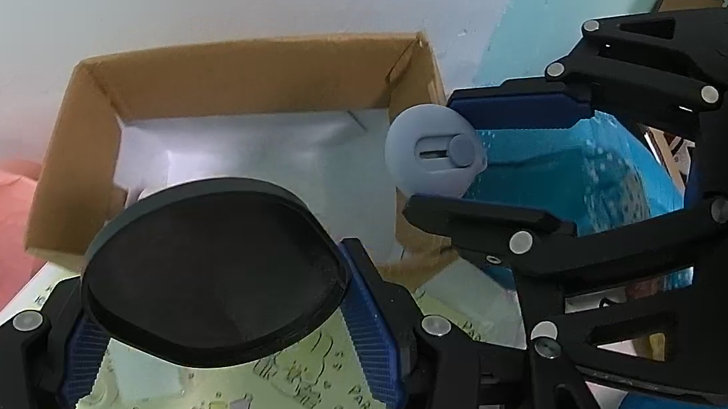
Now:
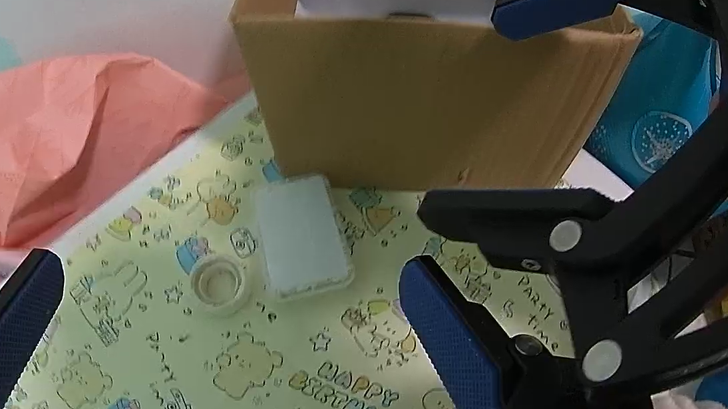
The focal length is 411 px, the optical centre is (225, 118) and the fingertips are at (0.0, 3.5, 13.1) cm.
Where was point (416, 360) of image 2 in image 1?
out of view
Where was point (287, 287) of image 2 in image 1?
[133, 397]
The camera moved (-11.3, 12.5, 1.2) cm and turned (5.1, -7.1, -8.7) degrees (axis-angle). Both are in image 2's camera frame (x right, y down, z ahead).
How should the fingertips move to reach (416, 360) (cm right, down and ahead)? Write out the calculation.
Match in image 1: out of view, so can't triangulate
Depth ≈ 20.5 cm
Right of the camera ≈ 12.0 cm
Down from the camera ≈ 15.2 cm
Offset = (right, down, depth) − fingertips = (12.0, 15.2, 20.5) − (0.0, 3.5, 13.1) = (12.0, 11.7, 7.4) cm
Would the fingertips close on that exact spot? no
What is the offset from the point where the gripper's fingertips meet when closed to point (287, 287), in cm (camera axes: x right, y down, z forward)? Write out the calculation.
Match in image 1: (133, 397)
Lens distortion: too large to triangulate
Depth ≈ 24.1 cm
Right of the camera ≈ 3.8 cm
Down from the camera ≈ 10.6 cm
Offset = (right, down, depth) − fingertips = (3.8, 10.6, 24.1) − (0.0, 3.5, 13.1) = (3.8, 7.1, 11.0) cm
Would the fingertips close on that exact spot? no
